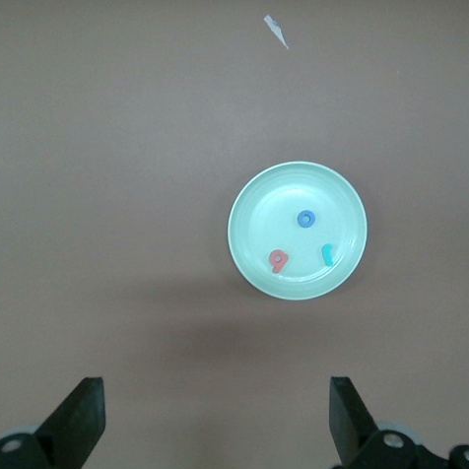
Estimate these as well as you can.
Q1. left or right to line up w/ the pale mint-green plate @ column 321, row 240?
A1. right

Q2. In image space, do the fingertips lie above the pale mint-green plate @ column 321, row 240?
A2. no

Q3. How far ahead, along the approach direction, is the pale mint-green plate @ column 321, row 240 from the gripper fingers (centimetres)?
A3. 40.3 centimetres

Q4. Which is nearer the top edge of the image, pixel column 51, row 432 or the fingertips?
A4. the fingertips

